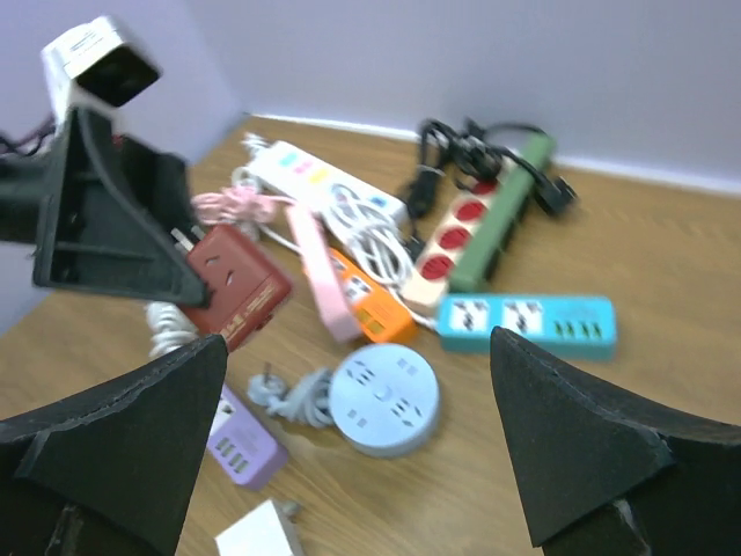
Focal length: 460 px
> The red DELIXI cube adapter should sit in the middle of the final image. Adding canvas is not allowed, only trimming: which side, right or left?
Right.
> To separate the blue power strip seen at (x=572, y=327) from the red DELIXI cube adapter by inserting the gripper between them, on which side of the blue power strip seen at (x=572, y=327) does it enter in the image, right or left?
Left.
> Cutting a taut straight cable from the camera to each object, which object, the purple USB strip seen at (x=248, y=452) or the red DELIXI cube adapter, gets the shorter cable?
The red DELIXI cube adapter.
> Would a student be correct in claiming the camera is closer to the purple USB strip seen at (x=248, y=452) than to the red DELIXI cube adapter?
No.
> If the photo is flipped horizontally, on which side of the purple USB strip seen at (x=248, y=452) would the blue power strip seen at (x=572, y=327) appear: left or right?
Left.
